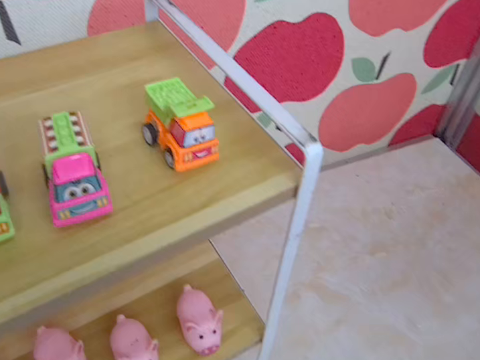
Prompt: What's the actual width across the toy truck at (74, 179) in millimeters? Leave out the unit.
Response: 26

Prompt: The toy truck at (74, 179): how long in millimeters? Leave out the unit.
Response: 55

